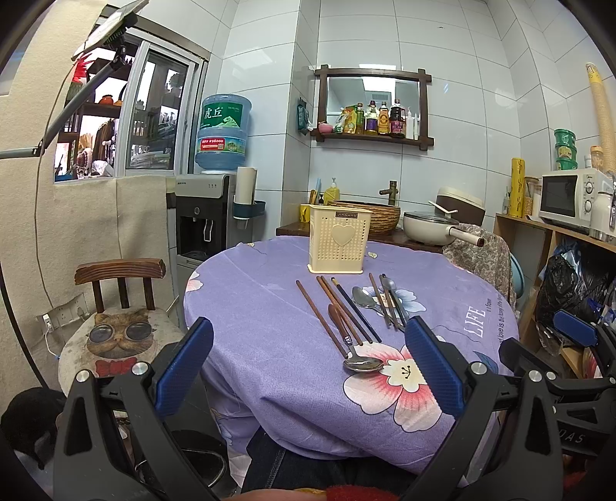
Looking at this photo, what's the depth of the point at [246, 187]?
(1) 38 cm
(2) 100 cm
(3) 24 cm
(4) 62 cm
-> 2
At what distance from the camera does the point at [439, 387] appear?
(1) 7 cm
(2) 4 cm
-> 1
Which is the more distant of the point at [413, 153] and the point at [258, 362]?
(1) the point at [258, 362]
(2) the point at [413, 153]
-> 2
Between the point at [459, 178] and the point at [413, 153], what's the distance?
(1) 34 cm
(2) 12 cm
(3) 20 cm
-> 1
